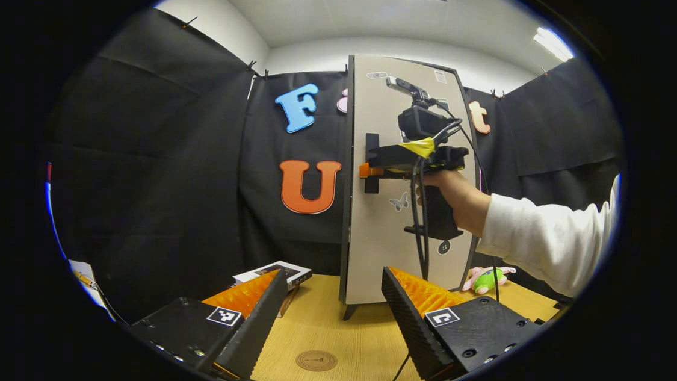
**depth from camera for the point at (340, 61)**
Roughly 118 cm.

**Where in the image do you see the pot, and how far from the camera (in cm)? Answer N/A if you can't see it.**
N/A

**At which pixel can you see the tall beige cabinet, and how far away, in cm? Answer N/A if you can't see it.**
(405, 213), 45 cm

